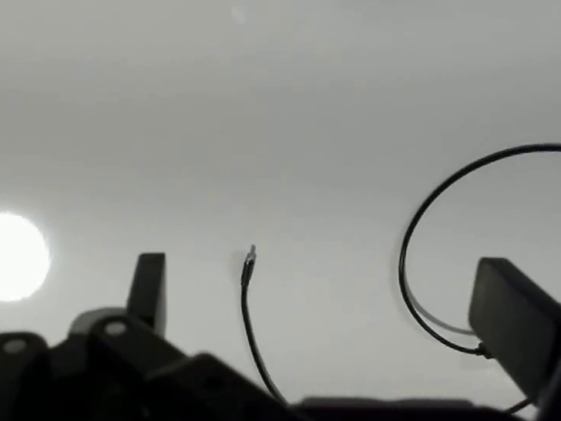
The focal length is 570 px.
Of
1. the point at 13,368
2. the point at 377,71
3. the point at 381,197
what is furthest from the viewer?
the point at 381,197

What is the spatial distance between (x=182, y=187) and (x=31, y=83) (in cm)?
11.5

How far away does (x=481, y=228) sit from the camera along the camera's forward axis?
16.74 inches

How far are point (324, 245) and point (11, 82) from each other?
23.5cm

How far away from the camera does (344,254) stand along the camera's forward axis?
41.6 cm

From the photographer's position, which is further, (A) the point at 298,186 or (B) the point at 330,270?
(B) the point at 330,270

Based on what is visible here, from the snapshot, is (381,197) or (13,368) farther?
(381,197)

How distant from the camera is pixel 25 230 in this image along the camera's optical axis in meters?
0.371

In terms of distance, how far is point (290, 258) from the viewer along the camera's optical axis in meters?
0.411

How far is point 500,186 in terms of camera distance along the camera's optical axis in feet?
1.358

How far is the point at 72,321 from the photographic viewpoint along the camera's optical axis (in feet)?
1.320

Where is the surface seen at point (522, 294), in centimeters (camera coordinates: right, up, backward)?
(5.7, -2.0, -14.2)

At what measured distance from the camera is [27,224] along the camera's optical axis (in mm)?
369

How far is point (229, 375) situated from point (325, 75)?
0.296 metres

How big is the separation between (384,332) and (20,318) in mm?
275

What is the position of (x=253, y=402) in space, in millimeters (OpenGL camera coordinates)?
(-4, -30, -87)

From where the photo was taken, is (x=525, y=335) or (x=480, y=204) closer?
(x=525, y=335)

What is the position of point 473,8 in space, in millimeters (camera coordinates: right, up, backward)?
(117, 124, -363)

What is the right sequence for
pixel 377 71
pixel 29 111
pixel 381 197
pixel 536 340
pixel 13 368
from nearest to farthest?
pixel 13 368 → pixel 536 340 → pixel 29 111 → pixel 377 71 → pixel 381 197

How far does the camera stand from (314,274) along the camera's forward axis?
418mm

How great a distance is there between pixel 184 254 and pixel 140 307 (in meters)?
0.275

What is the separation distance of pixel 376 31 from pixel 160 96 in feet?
0.459

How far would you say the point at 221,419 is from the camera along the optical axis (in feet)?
0.269
